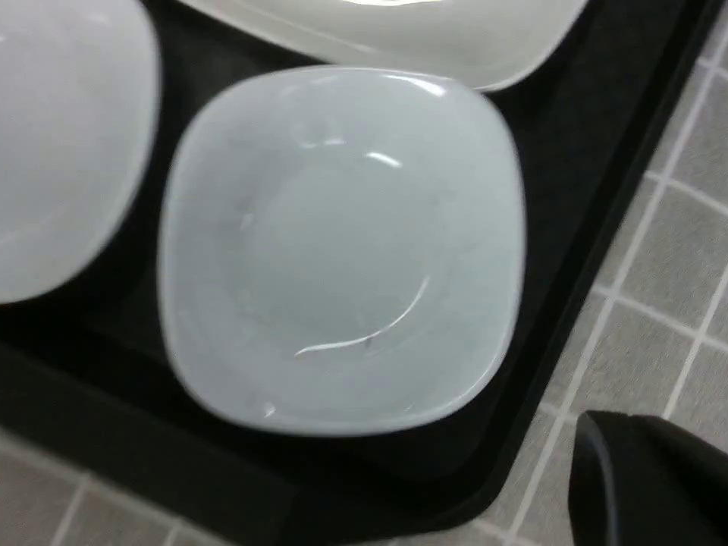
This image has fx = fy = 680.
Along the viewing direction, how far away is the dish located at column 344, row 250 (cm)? 26.1 centimetres
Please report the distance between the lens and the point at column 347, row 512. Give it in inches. 9.3 inches
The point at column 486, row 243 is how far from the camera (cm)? 24.3 centimetres
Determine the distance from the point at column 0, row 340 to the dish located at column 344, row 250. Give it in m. 0.125 metres
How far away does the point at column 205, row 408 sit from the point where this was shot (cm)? 22.9 centimetres
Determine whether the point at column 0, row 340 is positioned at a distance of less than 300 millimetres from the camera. yes
